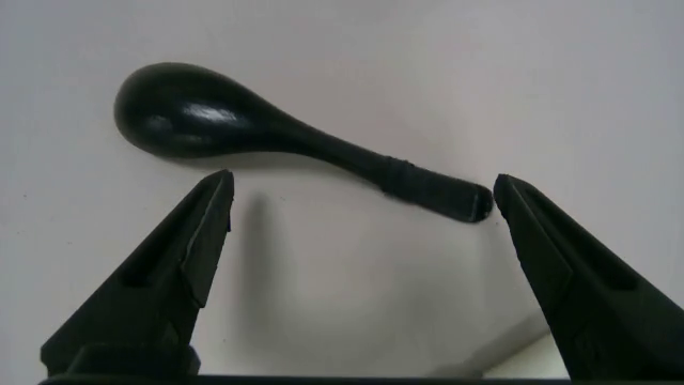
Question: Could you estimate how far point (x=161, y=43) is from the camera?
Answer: ~18.2 centimeters

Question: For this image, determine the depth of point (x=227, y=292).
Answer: ~17.0 centimeters

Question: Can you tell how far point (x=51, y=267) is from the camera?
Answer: ~15.4 centimeters

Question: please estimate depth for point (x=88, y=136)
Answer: ~16.6 centimeters

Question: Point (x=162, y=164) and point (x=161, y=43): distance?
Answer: ~6.5 centimeters

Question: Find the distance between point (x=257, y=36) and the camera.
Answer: ~19.5 centimeters

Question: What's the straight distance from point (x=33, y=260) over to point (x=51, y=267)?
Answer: ~0.8 centimeters

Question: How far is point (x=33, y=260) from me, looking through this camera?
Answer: ~15.2 centimeters

